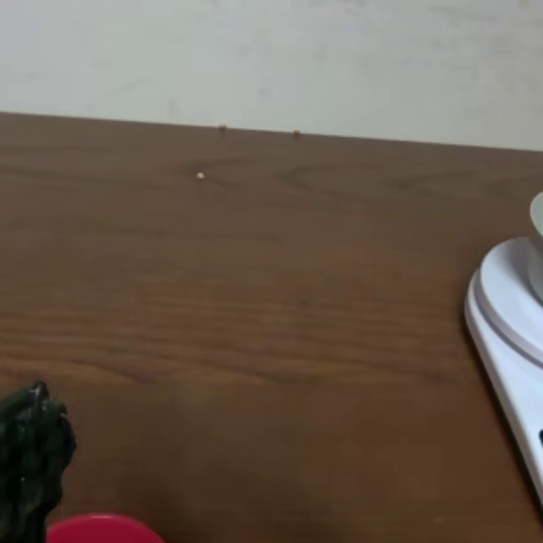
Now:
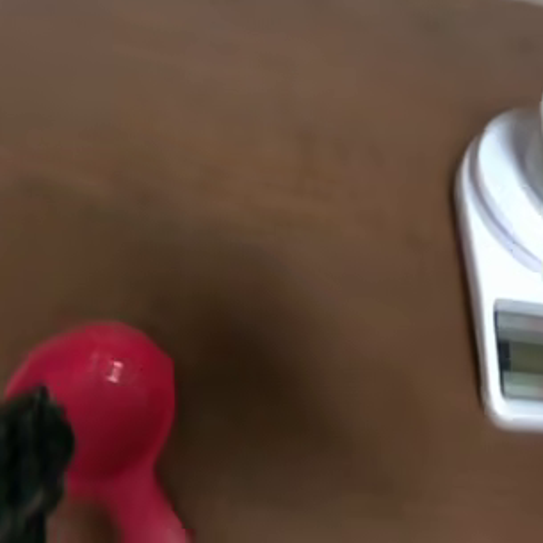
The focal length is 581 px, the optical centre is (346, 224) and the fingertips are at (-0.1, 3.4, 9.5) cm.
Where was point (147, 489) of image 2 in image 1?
out of view
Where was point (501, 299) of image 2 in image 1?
out of view
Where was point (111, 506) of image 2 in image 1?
out of view
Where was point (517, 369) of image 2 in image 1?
out of view
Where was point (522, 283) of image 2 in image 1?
out of view
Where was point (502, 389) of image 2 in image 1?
out of view
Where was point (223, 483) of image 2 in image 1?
out of view
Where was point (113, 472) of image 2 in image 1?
out of view
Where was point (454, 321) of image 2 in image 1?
[502, 462]
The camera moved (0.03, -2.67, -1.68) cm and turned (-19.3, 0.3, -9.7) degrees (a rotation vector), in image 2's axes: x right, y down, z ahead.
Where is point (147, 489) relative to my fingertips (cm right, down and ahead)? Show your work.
In image 1: out of view, so can't triangulate
Depth by eye ~ 22.1 cm
Right of the camera ~ -7.7 cm
Down from the camera ~ 10.2 cm
From the fingertips = (right, down, depth) - fingertips = (-7.7, 10.2, 22.1) - (-0.1, 3.4, 9.5) = (-7.6, 6.8, 12.6) cm
Would the fingertips close on that exact spot? no
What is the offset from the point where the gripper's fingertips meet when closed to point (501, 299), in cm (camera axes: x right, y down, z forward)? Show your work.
In image 1: out of view, so can't triangulate
Depth by eye ~ 32.5 cm
Right of the camera = (x - centre x) * depth / focal length = (501 - 346) * 32.5 / 581 = 8.7 cm
Down from the camera = (y - centre y) * depth / focal length = (299 - 224) * 32.5 / 581 = 4.2 cm
From the fingertips = (right, down, depth) - fingertips = (8.7, 4.2, 32.5) - (-0.1, 3.4, 9.5) = (8.8, 0.8, 23.0) cm
Would the fingertips close on that exact spot? no
